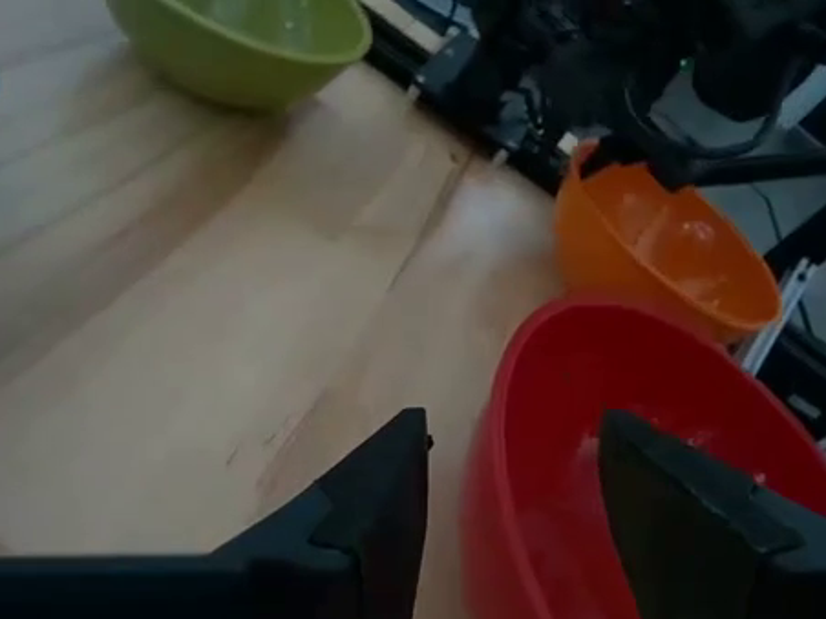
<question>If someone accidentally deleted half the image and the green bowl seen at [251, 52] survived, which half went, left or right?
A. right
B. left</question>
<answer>A</answer>
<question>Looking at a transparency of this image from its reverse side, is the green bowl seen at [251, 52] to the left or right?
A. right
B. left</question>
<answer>A</answer>
